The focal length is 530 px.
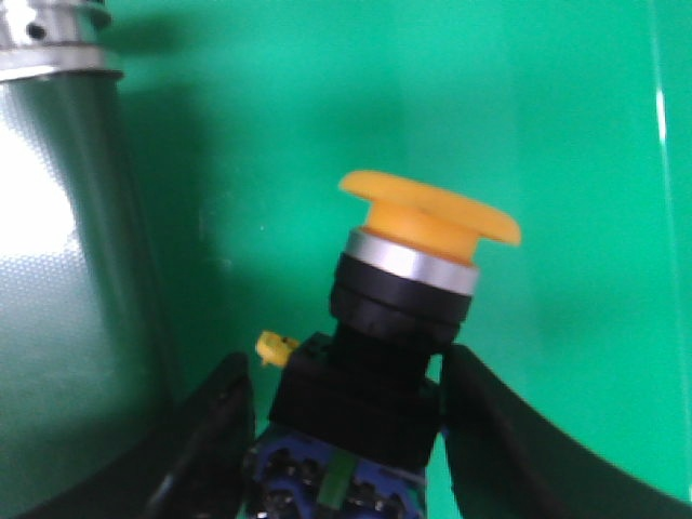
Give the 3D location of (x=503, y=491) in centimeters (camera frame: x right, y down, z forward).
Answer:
(2.0, 3.0, 6.6)

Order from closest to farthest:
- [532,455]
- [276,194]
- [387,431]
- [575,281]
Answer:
1. [532,455]
2. [387,431]
3. [276,194]
4. [575,281]

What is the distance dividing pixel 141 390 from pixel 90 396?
0.40 inches

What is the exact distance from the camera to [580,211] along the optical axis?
188 millimetres

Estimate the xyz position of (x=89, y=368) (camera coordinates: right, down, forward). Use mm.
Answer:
(-54, 26, 115)

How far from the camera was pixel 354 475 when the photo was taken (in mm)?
95

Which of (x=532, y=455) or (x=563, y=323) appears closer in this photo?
(x=532, y=455)

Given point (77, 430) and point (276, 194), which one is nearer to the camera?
point (77, 430)

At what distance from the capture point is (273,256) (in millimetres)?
169

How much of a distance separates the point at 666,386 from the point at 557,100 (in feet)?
0.381

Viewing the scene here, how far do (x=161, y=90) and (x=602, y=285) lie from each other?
0.534 feet

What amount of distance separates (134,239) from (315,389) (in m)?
0.055

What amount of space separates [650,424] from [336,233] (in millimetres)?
142

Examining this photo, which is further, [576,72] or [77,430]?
[576,72]

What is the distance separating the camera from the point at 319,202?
0.170 m

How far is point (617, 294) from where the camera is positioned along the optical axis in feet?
0.639

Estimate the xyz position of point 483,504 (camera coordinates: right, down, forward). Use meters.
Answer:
(0.016, 0.030, 0.063)

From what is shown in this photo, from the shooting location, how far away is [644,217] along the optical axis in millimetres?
194

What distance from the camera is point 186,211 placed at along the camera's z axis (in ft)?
0.534

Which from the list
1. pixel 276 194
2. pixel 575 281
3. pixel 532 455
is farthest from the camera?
pixel 575 281

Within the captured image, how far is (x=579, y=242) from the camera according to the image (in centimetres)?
19.0

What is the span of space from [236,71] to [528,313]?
0.415 ft

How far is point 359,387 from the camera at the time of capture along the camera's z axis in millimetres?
98
